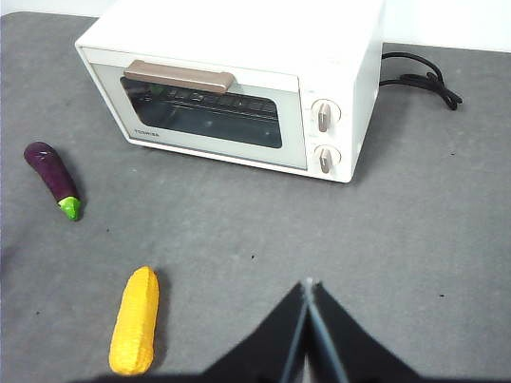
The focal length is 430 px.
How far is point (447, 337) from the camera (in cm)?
50.2
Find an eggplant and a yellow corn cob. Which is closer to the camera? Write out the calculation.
Eggplant: at (41, 156), depth ≈ 64.3 cm
Yellow corn cob: at (131, 349), depth ≈ 46.7 cm
Comparison: 46.7 < 64.3
Closer to the camera: yellow corn cob
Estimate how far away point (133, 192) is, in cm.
64.9
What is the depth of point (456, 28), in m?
0.812
